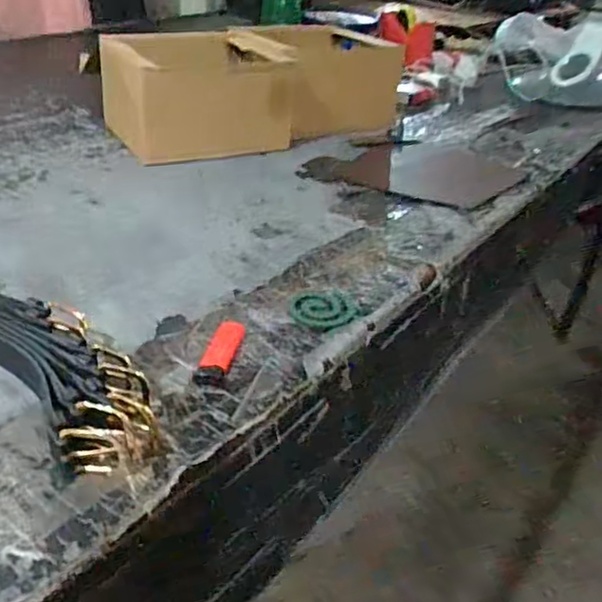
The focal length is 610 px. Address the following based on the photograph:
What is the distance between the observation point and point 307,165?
2.966 ft

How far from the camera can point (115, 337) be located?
0.534 m

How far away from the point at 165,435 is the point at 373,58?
829 mm

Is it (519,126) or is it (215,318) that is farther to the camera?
(519,126)

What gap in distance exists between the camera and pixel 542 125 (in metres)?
1.162

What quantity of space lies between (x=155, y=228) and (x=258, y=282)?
0.156m

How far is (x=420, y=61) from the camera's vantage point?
4.779 ft

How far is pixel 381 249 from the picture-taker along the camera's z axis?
713mm

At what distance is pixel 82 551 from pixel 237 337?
8.98 inches

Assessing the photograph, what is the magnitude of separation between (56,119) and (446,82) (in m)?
0.788

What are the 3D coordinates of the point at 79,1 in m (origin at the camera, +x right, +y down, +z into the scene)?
(-0.552, -0.742, 1.535)

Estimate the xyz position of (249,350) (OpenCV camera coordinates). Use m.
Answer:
(-0.045, 0.043, 0.533)

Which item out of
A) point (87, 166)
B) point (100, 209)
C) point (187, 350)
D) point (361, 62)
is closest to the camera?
point (187, 350)

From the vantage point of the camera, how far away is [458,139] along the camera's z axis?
1.066 metres

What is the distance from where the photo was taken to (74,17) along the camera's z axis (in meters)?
1.529

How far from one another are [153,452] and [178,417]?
3.8 cm

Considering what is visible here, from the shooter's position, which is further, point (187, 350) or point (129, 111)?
point (129, 111)

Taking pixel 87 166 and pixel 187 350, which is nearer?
pixel 187 350

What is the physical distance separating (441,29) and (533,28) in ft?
1.269

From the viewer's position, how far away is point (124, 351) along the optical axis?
0.523 m

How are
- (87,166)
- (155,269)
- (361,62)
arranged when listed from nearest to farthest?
(155,269) → (87,166) → (361,62)

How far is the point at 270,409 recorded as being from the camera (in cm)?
48.2

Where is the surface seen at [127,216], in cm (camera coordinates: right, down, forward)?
(-20.7, -10.0, 72.3)
